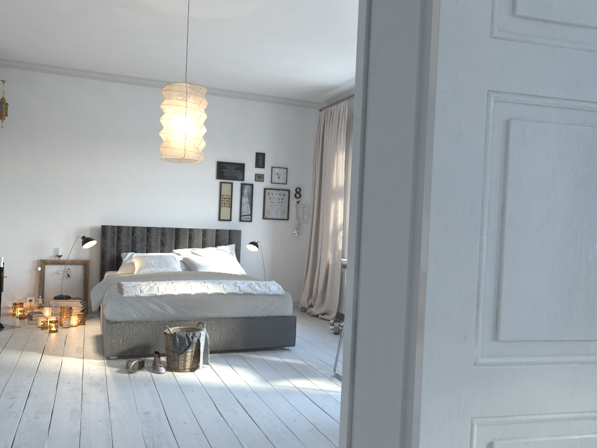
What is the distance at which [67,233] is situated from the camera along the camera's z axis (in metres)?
6.02

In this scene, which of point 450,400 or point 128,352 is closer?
point 450,400

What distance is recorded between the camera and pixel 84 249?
20.0 ft

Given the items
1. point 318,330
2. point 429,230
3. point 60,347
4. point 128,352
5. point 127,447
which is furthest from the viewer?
point 318,330

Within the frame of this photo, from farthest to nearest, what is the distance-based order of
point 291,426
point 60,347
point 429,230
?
point 60,347, point 291,426, point 429,230

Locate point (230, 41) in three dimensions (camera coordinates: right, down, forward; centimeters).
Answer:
(-63, -177, 476)

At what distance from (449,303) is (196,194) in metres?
5.71

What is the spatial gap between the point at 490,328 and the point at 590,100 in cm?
57

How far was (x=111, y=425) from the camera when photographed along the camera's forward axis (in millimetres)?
2902

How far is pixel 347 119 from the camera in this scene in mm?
6552

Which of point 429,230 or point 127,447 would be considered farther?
point 127,447

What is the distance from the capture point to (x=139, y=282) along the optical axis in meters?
4.49

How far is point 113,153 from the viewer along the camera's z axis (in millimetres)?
6172

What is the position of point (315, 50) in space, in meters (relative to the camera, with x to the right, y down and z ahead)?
(0.16, -1.74, 4.92)

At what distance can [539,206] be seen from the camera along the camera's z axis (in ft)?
3.81

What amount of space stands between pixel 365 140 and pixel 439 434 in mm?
754

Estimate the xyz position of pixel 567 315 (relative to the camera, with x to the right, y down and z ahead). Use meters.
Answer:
(0.62, 0.19, 1.19)

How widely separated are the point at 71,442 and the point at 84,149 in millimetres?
4186

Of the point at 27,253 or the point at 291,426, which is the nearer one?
the point at 291,426

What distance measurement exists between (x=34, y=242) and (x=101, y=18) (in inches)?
110

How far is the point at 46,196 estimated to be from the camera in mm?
5921

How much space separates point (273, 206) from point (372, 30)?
5614mm

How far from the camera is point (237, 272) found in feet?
20.6
